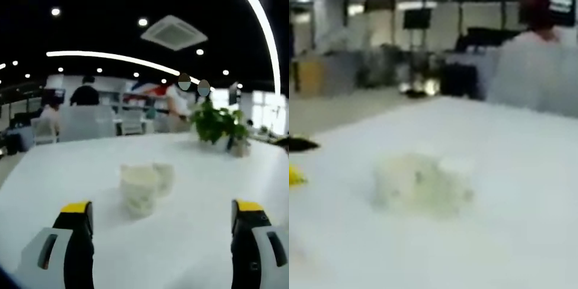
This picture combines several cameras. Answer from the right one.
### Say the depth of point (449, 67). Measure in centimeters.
474.6 centimeters

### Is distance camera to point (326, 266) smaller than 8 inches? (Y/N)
N

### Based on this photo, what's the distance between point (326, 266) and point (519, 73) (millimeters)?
1018 millimeters

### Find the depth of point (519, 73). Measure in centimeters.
114.2 centimeters

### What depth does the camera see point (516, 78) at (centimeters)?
114.8 centimeters

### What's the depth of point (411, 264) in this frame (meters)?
0.354 meters

